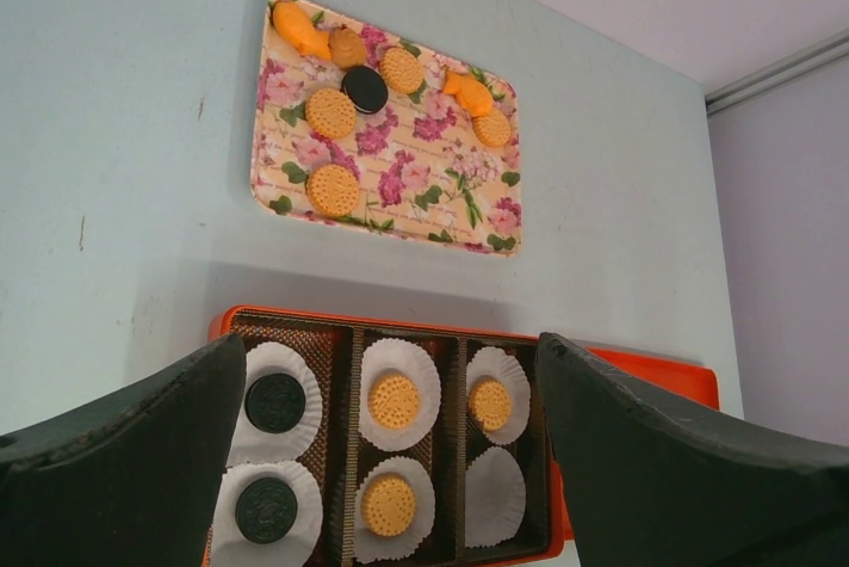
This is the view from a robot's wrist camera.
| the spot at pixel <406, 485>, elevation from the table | 0.7 in |
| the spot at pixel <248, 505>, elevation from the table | 0.6 in |
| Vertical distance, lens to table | 16.5 in |
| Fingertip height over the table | 11.3 in |
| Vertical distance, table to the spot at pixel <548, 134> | 0.0 in |
